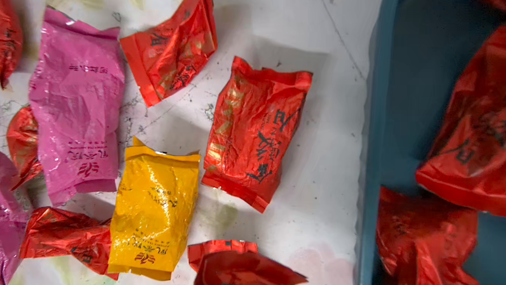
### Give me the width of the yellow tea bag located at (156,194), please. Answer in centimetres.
About 6.5 cm across.

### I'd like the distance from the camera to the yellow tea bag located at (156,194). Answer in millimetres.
The yellow tea bag located at (156,194) sits about 193 mm away.

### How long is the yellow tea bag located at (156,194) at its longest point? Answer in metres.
Approximately 0.100 m.

